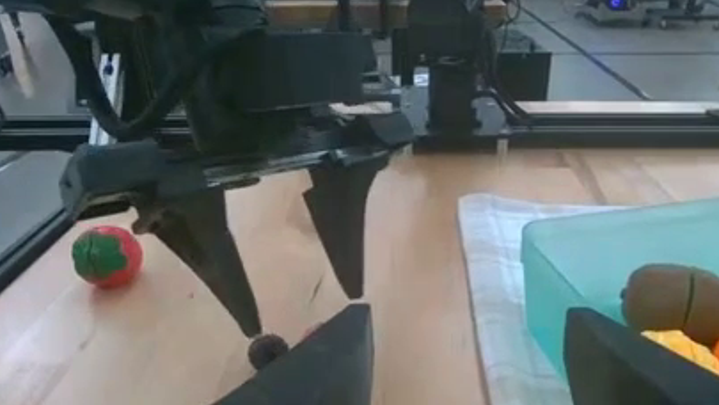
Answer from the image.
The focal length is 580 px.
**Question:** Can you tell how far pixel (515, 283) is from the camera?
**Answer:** 396 mm

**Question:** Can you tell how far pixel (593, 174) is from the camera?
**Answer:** 578 mm

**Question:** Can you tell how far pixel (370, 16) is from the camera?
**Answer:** 1827 mm

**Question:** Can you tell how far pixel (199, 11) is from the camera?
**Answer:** 275 mm

